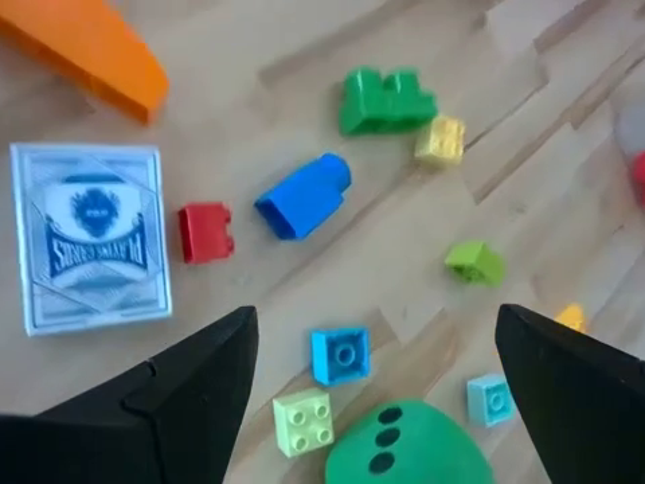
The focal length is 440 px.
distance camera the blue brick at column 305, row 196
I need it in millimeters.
The camera is 260mm from the blue brick at column 305, row 196.
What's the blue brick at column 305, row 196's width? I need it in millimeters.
Maybe 34mm.
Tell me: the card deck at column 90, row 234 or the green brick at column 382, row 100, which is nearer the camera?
Pretty sure it's the card deck.
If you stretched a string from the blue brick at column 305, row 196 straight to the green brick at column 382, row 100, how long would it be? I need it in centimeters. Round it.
9cm
